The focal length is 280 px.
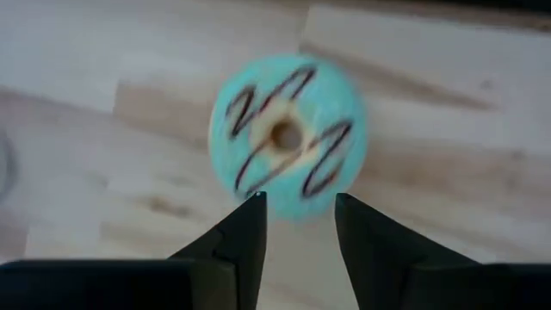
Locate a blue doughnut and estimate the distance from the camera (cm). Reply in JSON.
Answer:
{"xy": [288, 136], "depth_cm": 14.2}

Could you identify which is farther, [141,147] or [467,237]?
[141,147]

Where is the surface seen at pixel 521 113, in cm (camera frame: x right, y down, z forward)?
(12.2, -2.1, 14.0)

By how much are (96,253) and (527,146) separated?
0.272 metres

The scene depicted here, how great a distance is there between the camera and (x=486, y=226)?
0.145m

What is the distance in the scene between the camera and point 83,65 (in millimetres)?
198

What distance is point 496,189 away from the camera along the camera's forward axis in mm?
144

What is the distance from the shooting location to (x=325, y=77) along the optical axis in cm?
13.2

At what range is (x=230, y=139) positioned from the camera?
14.3 cm

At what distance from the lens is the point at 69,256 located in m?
0.206

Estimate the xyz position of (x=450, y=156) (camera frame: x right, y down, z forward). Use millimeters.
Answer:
(92, 0, 148)

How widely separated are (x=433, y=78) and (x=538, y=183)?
0.073 m

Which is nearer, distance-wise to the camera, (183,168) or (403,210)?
(403,210)

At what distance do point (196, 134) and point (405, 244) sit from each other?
0.472 feet

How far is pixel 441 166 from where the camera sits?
0.488 ft

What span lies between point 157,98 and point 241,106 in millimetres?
77

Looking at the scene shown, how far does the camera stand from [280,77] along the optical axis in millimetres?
135

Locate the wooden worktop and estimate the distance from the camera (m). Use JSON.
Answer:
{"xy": [104, 155], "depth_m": 0.196}

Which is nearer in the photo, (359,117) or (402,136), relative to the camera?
(359,117)
